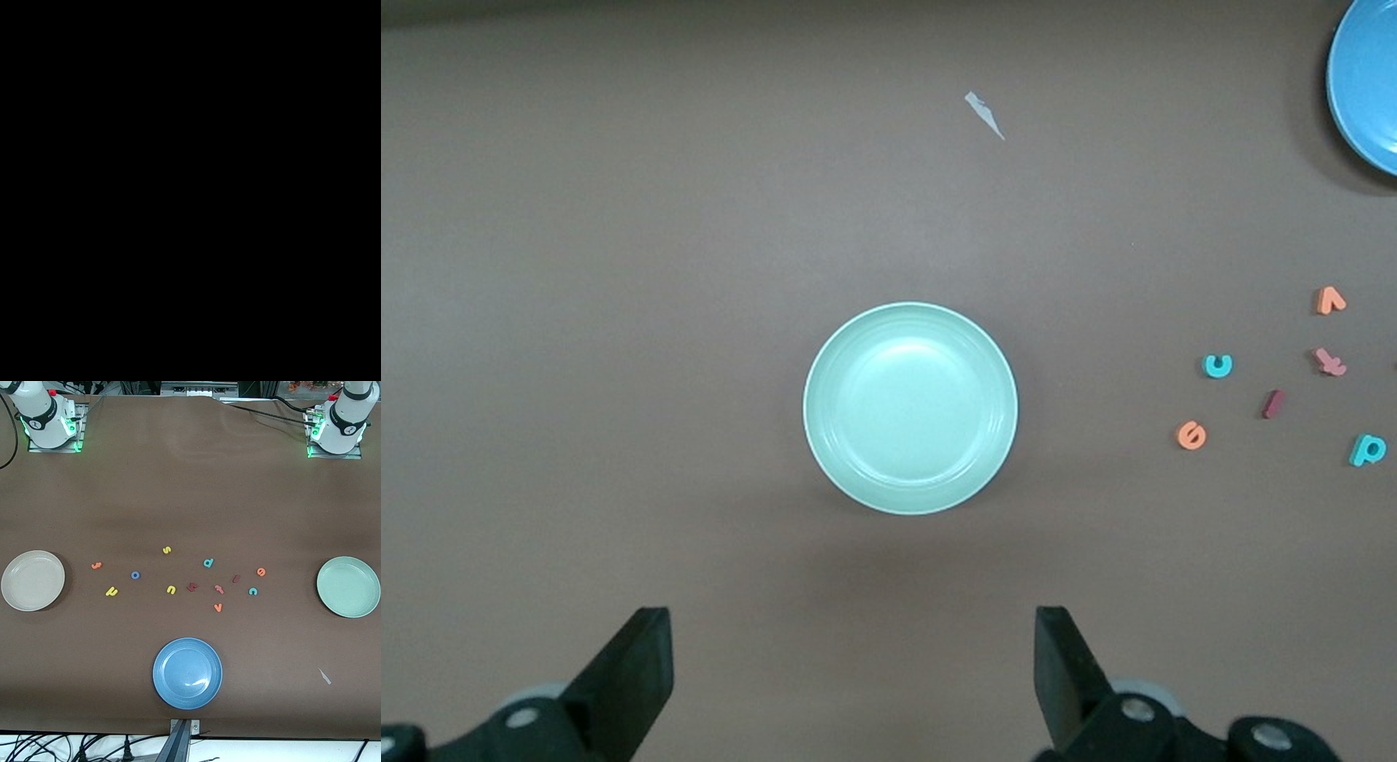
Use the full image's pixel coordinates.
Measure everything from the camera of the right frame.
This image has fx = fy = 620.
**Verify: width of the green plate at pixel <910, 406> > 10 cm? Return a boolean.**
True

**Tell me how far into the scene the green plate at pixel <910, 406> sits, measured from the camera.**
0.583 m

